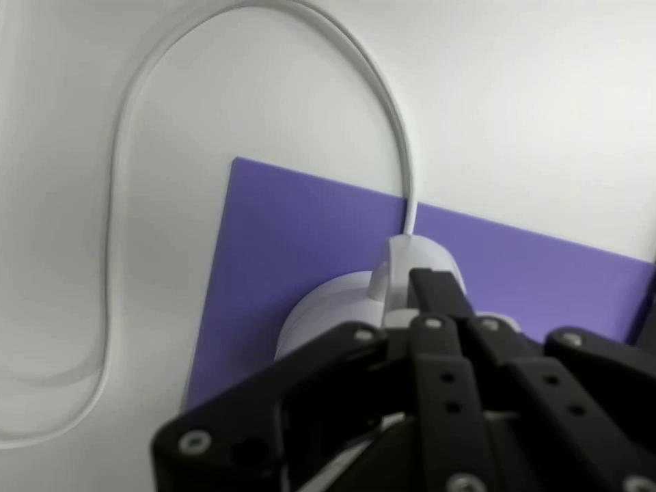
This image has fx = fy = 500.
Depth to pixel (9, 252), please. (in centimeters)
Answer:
35.5 centimeters
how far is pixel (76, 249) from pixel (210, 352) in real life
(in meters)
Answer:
0.117 meters
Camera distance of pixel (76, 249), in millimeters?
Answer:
352 millimeters
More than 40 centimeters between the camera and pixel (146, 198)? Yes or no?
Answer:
no
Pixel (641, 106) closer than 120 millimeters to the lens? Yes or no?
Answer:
no
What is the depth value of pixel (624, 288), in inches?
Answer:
13.1 inches
